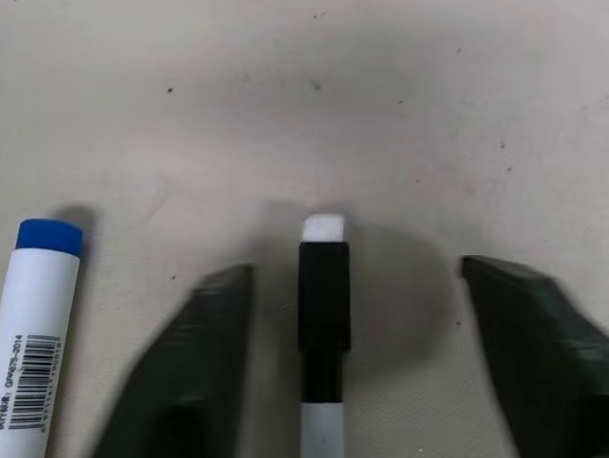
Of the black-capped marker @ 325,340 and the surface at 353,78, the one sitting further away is the surface at 353,78.
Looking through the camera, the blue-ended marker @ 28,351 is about 4 in away.
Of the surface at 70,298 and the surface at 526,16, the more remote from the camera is the surface at 526,16.
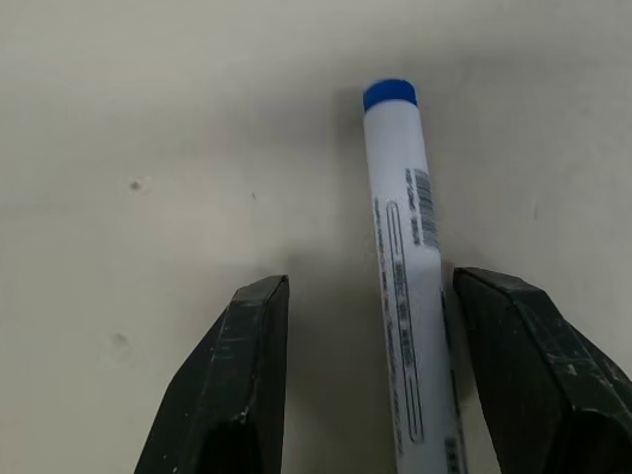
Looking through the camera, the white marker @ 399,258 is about 4 in away.
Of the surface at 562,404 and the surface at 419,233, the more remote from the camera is the surface at 419,233.
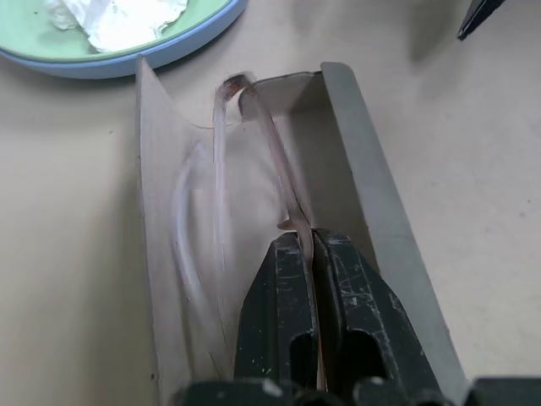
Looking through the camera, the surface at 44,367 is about 5 in away.
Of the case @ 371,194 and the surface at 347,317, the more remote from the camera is the case @ 371,194.
